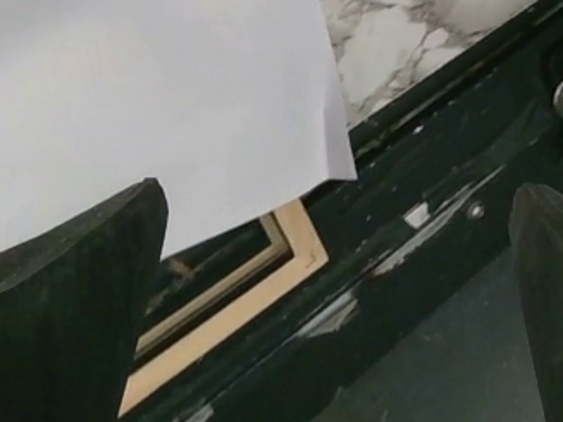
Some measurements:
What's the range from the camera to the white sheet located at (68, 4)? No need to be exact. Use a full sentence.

From the lens, the white sheet located at (68, 4) is about 10 in away.

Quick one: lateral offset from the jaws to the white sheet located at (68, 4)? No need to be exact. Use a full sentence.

The lateral move that lines the hand up with the white sheet located at (68, 4) is 4 in left.

